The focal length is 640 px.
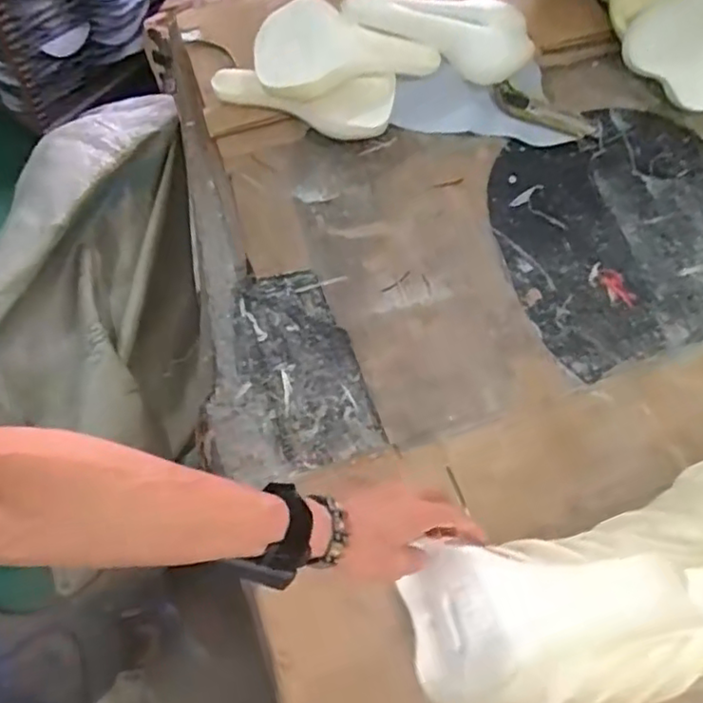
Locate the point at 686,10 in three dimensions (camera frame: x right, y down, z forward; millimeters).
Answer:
(457, -469, 896)

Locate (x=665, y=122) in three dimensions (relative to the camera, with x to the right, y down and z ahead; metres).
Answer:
(0.446, -0.331, 0.941)

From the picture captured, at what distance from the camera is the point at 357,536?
532 mm

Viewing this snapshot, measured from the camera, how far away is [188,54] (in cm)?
95.9

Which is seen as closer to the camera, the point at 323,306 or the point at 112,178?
the point at 323,306

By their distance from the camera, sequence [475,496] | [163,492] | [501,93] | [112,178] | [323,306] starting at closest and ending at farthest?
[163,492], [475,496], [323,306], [501,93], [112,178]

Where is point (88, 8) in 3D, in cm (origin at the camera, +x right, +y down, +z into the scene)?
(-68.3, -89.1, 157.8)

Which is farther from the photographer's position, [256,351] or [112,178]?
[112,178]

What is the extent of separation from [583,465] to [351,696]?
342mm

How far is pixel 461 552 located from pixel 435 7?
2.371 ft

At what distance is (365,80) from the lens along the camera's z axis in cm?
86.6

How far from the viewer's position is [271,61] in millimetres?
853

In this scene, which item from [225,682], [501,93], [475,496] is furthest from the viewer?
[225,682]

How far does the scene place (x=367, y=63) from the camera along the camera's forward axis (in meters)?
0.871

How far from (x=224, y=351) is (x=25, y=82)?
133.1 centimetres

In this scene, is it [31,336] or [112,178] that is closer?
[31,336]

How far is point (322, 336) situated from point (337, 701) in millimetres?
379

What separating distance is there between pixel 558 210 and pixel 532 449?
0.325 metres

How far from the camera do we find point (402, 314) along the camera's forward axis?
782mm

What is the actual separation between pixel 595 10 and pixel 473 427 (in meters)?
0.822

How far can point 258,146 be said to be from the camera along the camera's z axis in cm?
86.5

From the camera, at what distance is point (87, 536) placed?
1.230ft

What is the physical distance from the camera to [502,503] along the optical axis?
711 millimetres
